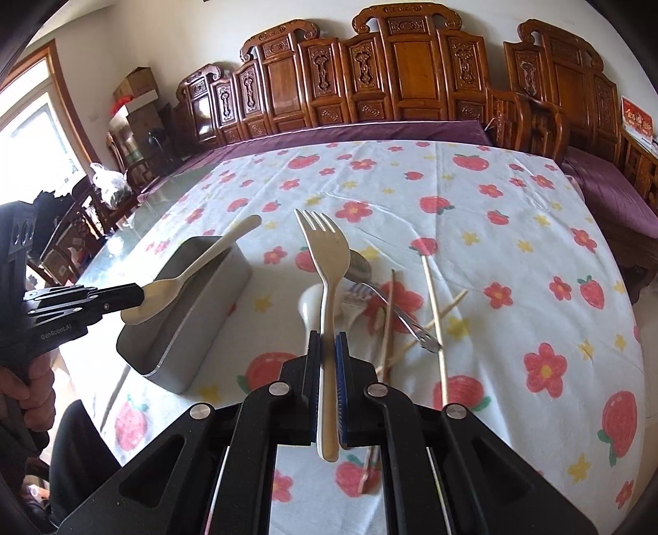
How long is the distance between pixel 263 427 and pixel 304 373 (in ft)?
0.10

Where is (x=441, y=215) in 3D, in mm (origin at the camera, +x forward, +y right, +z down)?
(330, 164, -89)

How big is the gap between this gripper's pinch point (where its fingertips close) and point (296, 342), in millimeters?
133

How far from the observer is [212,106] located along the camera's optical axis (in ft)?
4.30

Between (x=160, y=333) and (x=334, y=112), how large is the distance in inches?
49.51

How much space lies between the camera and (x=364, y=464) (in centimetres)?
16.1

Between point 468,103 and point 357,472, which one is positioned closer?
point 357,472

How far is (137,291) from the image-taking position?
17.4 centimetres

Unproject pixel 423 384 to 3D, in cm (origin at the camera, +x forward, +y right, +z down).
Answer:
(19.5, 8.3, 9.3)

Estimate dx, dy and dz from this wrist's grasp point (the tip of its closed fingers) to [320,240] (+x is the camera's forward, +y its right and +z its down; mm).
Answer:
(42, -6, -61)

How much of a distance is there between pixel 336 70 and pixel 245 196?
983 mm

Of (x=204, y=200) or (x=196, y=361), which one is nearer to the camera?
(x=196, y=361)

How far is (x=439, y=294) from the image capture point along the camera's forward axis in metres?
0.25

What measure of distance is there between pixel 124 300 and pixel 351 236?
0.28 metres

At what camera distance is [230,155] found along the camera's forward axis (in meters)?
1.21

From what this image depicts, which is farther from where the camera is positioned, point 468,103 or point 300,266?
point 468,103

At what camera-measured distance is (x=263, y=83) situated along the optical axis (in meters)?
1.11

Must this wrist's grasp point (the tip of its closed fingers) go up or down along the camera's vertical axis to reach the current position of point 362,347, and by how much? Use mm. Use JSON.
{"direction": "down", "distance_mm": 30}

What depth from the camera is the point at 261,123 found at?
1282mm

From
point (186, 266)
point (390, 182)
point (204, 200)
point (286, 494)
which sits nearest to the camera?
point (286, 494)

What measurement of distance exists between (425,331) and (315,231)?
0.13m

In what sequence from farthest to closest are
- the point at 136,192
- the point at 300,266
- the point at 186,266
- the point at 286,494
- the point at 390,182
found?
the point at 136,192 → the point at 390,182 → the point at 186,266 → the point at 300,266 → the point at 286,494

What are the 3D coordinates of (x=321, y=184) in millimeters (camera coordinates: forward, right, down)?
(462, -12, -178)

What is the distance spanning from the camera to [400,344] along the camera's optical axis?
0.742 feet

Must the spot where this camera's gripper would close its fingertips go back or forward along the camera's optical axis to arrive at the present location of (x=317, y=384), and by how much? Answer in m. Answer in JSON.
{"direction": "back", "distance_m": 0.045}

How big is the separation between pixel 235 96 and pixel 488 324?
5.667 feet

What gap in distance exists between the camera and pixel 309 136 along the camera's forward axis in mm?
1068
